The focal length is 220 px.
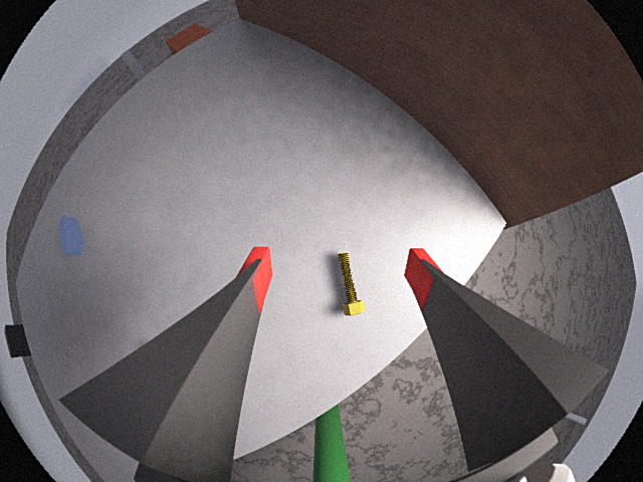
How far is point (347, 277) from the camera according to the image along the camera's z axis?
21.9 centimetres

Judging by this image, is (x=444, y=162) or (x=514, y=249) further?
(x=514, y=249)

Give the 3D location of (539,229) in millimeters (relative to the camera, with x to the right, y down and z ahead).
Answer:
(1573, -84, 1066)

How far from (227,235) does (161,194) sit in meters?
0.130

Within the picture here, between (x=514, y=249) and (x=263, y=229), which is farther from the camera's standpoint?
(x=514, y=249)

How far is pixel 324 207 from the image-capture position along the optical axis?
247mm

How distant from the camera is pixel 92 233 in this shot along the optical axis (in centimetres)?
24.1

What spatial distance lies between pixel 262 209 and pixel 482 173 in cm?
29.2

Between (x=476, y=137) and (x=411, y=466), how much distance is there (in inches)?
65.83

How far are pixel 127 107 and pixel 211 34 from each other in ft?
0.889

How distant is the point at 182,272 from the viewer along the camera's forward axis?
232 mm

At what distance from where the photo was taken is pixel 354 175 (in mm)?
254

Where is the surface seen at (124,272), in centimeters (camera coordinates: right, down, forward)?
(-28.4, 4.6, 23.0)

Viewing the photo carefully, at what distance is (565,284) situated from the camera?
3.237ft

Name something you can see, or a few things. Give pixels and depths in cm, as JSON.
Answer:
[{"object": "bolt", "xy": [352, 299], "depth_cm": 21.5}, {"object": "block", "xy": [72, 236], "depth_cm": 21.4}]

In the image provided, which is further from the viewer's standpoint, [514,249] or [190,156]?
[514,249]

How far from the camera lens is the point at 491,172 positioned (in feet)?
0.733

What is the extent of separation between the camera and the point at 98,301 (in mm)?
220
